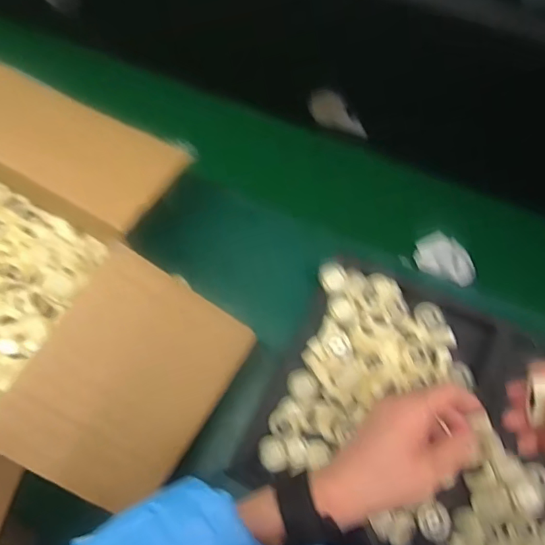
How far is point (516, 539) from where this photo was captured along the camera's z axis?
18.47 inches

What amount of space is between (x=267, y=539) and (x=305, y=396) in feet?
0.78

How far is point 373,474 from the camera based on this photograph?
0.31m

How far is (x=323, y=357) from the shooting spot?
53.8 cm

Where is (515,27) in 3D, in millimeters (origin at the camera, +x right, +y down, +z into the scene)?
(339, -339, 722)

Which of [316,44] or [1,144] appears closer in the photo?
[1,144]

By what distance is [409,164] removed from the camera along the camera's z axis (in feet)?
3.05

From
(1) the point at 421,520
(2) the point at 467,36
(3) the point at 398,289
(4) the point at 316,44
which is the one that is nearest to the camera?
(1) the point at 421,520

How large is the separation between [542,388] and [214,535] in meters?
0.25

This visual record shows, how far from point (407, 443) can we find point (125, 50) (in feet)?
3.08

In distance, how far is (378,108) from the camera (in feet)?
3.08

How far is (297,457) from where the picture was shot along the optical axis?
51.6 cm

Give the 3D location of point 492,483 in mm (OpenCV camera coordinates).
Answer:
(219, 211, 488)

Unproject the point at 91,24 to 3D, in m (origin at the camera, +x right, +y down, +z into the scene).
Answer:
(-0.334, -0.455, 0.977)

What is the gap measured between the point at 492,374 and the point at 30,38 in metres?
0.92

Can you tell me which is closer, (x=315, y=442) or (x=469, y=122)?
(x=315, y=442)

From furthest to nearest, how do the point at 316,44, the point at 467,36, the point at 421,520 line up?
the point at 316,44
the point at 467,36
the point at 421,520

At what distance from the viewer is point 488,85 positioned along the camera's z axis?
2.590ft

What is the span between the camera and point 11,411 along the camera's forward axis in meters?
0.45

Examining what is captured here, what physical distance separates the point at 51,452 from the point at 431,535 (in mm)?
364

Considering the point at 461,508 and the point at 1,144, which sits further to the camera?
the point at 1,144

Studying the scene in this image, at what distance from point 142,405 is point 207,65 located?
742 millimetres

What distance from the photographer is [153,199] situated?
52.3 centimetres
